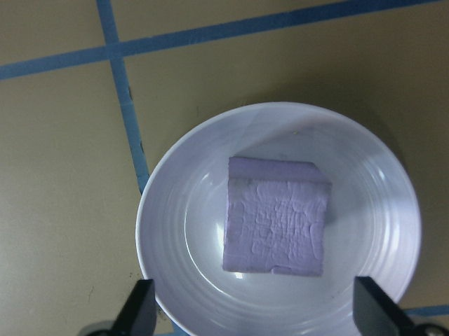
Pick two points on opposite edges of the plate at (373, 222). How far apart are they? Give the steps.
Actual size ≈ 19.8 cm
Edges: (137, 219), (419, 219)
Size in the image = 419 - 137 = 282 px
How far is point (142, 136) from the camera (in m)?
0.26
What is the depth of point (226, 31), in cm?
23.4
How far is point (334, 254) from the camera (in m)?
0.26
